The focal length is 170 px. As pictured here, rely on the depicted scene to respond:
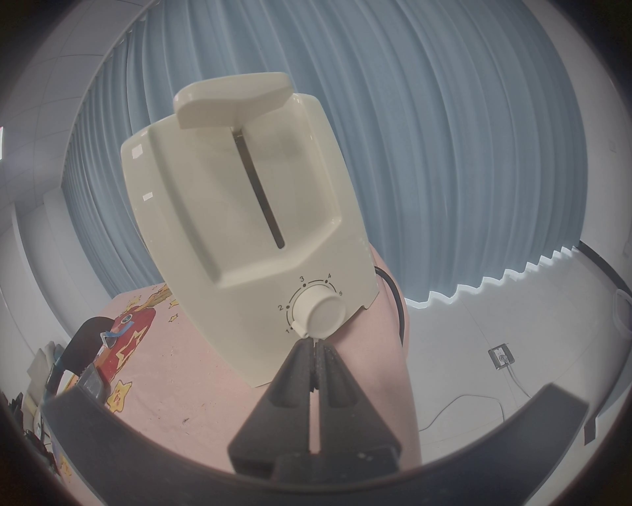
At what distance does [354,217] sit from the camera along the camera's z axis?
0.355ft

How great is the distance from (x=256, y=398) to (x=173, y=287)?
0.089 meters

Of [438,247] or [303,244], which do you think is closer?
[303,244]

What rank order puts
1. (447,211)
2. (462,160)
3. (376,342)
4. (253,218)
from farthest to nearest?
(447,211), (462,160), (376,342), (253,218)

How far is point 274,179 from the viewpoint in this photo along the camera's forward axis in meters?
0.080

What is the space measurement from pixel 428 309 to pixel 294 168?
1150 mm

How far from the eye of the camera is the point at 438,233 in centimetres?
74.6

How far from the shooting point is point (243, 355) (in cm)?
8.4

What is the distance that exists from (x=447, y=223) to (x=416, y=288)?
42.2 centimetres

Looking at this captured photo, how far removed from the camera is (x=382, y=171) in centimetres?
65.4

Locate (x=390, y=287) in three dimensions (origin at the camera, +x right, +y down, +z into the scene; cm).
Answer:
(7.8, 3.7, 17.1)

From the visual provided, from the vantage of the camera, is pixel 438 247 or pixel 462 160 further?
pixel 438 247

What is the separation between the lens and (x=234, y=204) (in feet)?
0.236

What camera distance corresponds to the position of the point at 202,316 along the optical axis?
70 mm

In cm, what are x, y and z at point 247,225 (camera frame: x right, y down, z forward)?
(-3.2, -1.3, 7.7)

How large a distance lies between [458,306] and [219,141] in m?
1.240

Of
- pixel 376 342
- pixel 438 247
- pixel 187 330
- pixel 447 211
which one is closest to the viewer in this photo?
pixel 376 342

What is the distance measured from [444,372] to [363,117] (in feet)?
3.842

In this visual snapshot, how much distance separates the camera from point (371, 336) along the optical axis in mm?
110

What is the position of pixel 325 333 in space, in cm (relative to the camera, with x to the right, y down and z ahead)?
(0.5, 4.6, 9.3)

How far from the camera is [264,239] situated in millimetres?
82

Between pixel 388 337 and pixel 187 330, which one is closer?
pixel 388 337

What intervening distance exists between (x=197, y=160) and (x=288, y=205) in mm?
48
